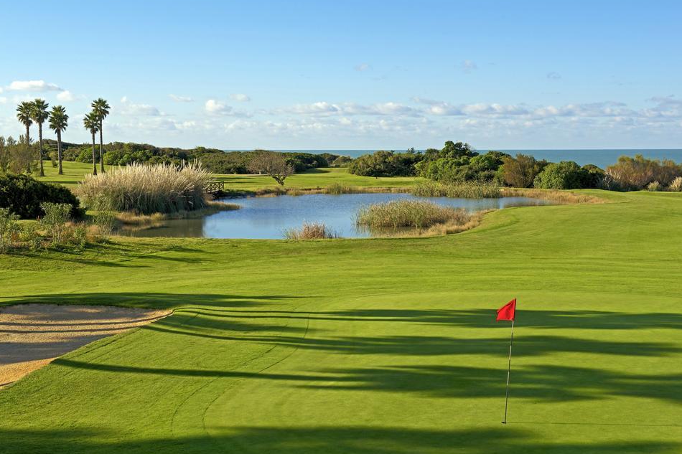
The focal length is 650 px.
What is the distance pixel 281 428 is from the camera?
702 centimetres

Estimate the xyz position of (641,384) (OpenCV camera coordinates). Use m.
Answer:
(3.64, 1.92, 7.82)

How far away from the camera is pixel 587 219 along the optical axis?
111 ft

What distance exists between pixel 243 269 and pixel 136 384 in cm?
1309

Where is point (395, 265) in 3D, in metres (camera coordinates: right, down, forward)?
(1.85, 1.33, 22.15)

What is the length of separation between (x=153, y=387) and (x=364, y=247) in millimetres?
18694

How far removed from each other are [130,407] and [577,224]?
94.2ft

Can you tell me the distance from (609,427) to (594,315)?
18.3 ft

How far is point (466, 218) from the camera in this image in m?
39.3

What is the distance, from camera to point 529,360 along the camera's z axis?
8.91 m

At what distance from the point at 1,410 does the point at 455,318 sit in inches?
292

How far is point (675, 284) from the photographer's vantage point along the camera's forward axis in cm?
1772

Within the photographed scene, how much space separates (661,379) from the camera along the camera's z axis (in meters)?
7.98

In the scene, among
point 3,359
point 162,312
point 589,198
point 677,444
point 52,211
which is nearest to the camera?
point 677,444

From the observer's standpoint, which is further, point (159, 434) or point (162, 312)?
point (162, 312)

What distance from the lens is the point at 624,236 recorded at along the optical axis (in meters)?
29.8

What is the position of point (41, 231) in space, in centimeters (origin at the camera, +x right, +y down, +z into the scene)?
(-1230, 18, 2688)

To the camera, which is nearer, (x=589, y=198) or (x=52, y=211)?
(x=52, y=211)

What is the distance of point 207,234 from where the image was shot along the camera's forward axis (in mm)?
39247

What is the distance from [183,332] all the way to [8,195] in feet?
94.0

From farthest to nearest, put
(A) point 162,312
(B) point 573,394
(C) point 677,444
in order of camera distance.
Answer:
1. (A) point 162,312
2. (B) point 573,394
3. (C) point 677,444

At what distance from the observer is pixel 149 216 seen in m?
45.2
